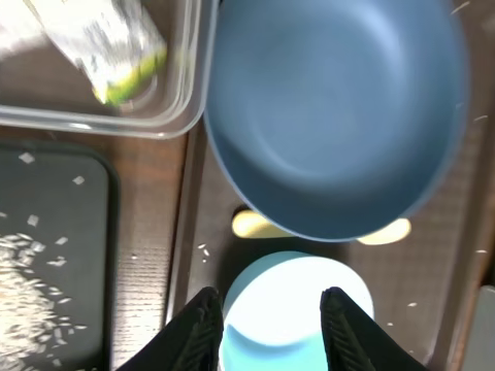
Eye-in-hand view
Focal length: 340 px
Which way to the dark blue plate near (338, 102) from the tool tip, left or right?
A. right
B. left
A
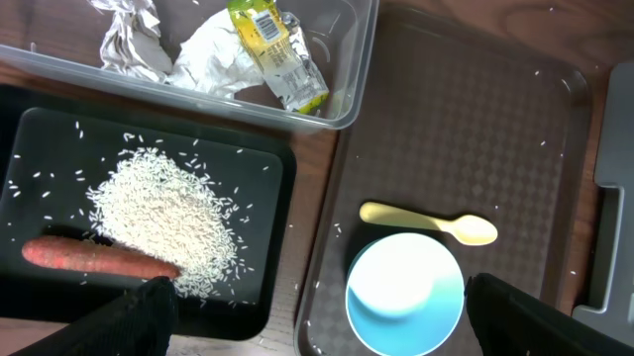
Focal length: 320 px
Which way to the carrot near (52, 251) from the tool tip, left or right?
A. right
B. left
B
